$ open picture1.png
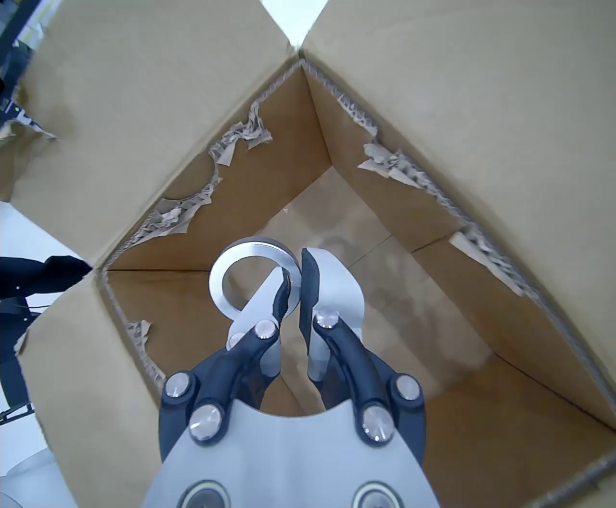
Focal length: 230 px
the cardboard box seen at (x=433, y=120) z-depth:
116mm
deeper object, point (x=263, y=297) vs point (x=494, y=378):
point (x=494, y=378)
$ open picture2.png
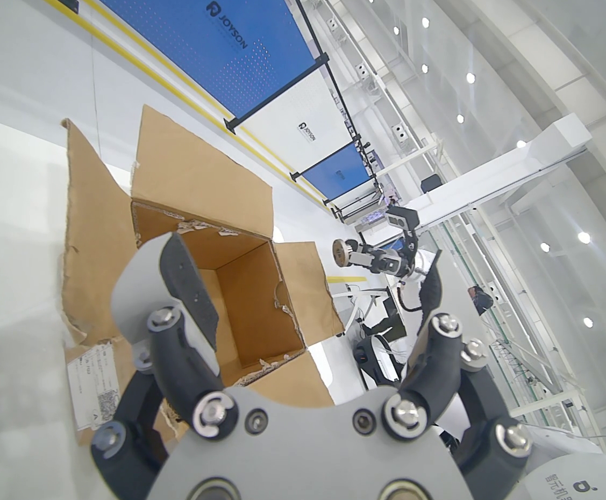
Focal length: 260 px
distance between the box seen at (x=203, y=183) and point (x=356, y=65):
7889mm
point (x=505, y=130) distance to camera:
5676mm
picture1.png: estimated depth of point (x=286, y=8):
345mm
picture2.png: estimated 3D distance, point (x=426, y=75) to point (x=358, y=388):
8214mm
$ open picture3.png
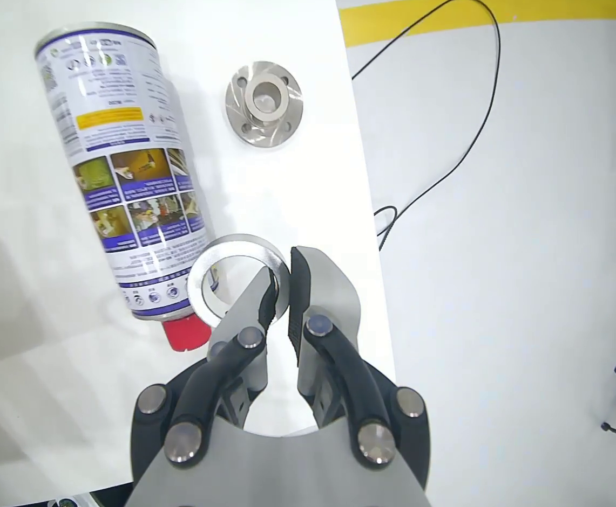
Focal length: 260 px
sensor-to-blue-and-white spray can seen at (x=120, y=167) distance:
131mm
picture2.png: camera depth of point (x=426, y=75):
6835mm
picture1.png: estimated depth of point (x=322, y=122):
200mm
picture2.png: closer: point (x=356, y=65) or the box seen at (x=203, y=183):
the box seen at (x=203, y=183)
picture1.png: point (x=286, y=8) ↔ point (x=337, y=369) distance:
513mm
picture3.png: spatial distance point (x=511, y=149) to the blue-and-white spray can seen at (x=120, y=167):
1152mm
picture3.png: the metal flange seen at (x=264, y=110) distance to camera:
188mm
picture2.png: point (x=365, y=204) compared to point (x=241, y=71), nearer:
point (x=241, y=71)
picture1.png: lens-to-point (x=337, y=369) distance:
76mm
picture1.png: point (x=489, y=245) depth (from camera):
113mm
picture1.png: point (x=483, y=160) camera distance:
108mm
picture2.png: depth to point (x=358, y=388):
2530mm
